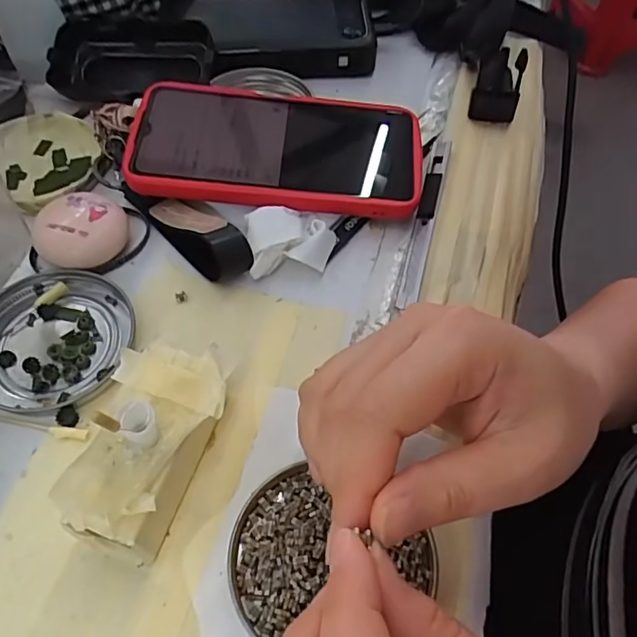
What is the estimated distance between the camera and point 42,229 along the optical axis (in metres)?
0.279

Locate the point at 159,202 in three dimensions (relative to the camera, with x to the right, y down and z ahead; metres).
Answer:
(-0.091, -0.066, 0.307)

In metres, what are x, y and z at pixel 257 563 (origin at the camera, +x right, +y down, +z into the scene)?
(-0.024, 0.097, 0.206)

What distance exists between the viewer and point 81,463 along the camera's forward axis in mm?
195

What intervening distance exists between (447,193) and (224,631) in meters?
0.256

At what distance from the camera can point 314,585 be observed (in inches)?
7.75

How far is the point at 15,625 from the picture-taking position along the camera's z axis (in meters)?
0.195

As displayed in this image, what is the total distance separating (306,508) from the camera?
218 millimetres

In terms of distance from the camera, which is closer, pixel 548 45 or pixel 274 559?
pixel 274 559

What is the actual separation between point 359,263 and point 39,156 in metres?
0.219

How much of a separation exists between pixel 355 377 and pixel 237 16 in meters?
0.337

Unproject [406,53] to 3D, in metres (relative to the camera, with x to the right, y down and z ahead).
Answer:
(0.068, -0.204, 0.419)

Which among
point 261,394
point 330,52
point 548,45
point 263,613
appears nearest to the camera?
point 263,613

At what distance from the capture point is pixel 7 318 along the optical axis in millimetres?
273

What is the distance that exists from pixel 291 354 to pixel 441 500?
0.128 meters

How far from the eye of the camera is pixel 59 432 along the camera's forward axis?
0.780 feet

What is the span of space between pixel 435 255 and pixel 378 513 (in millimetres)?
184

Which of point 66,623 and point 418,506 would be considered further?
point 66,623

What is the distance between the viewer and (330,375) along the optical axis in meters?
0.188

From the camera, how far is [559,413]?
17.4cm

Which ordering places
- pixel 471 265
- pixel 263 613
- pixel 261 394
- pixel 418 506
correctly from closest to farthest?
pixel 418 506, pixel 263 613, pixel 261 394, pixel 471 265

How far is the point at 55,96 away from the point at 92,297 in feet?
0.581

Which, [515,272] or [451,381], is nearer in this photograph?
[451,381]
